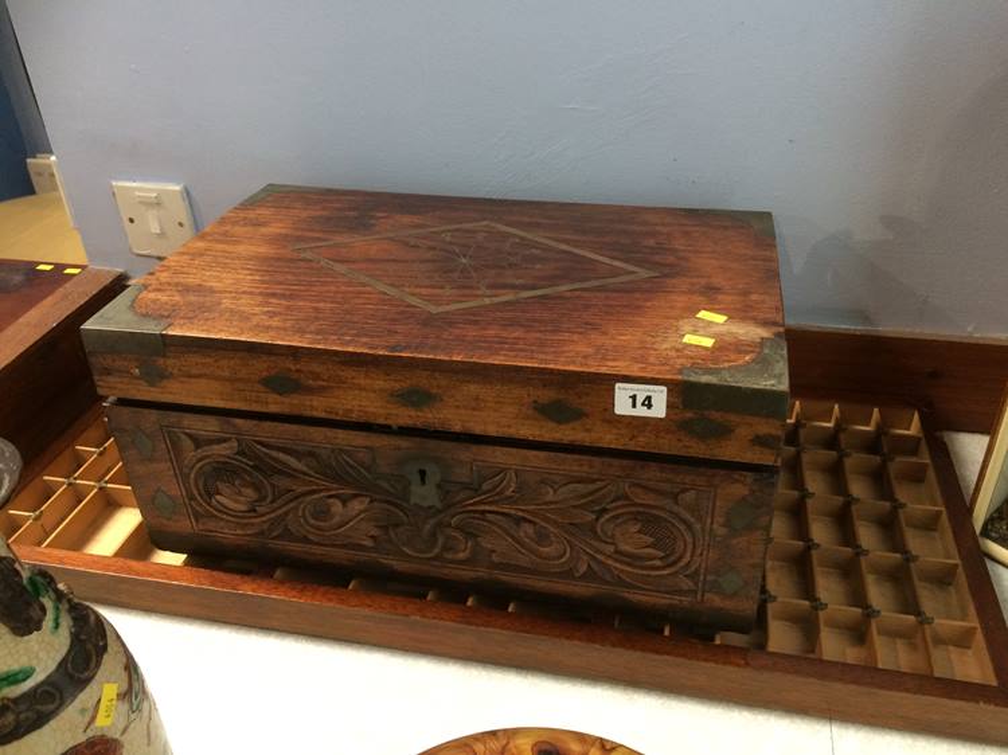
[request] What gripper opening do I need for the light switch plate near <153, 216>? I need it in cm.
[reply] 8.7 centimetres
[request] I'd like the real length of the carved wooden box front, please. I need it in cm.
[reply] 45.1 centimetres
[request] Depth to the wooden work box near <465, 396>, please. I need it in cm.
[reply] 87.9 centimetres
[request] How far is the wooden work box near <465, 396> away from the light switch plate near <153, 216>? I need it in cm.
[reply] 47.3 centimetres
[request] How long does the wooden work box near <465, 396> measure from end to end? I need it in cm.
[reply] 48.1 centimetres
